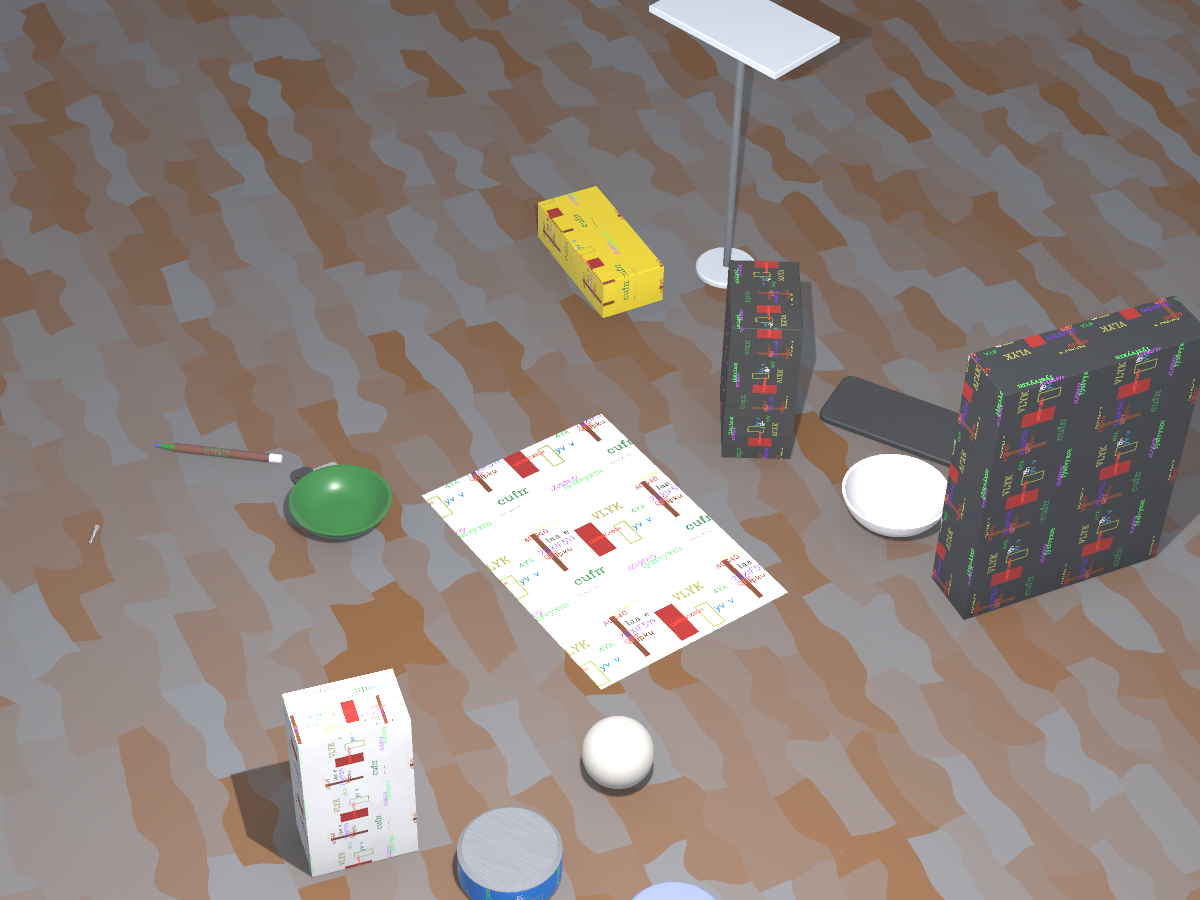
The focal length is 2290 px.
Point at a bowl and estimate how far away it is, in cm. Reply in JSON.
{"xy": [340, 501], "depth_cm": 216.9}
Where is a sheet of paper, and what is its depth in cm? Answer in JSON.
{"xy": [603, 549], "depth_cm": 213.4}
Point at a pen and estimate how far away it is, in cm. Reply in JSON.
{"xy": [223, 452], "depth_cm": 221.1}
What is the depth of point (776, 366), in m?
2.149
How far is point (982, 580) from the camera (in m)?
2.047
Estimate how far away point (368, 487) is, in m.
2.171
